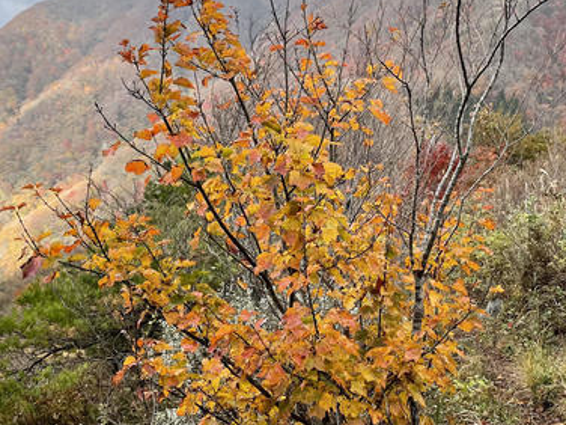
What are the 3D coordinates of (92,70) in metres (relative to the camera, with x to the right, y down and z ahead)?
(-29.27, -22.35, 75.91)

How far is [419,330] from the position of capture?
2.38 m

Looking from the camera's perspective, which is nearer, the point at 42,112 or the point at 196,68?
the point at 196,68

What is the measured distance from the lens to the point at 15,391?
5516mm

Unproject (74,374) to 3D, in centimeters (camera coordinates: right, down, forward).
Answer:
(-214, 163, 555)

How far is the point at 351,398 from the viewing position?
2068 millimetres

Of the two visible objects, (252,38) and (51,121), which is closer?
(252,38)

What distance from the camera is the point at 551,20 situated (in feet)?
113

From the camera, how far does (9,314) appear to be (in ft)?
24.8

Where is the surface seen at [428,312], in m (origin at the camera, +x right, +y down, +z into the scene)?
(0.71, 0.47, 2.38)

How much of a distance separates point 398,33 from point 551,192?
13.7 ft

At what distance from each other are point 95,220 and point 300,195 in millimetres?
1369

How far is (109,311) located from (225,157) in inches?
174

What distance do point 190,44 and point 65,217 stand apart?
1.01m

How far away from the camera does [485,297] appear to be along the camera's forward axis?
5701 millimetres

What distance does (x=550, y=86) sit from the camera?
5.24 m

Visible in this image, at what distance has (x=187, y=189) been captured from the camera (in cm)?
684

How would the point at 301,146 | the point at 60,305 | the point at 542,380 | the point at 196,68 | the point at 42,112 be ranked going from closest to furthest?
the point at 301,146 → the point at 196,68 → the point at 542,380 → the point at 60,305 → the point at 42,112

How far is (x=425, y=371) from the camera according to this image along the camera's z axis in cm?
204

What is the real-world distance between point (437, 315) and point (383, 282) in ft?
2.21

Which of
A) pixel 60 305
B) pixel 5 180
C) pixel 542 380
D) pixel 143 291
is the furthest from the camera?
pixel 5 180

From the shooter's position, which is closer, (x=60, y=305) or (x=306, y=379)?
(x=306, y=379)

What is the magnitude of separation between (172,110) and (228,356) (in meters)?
1.13
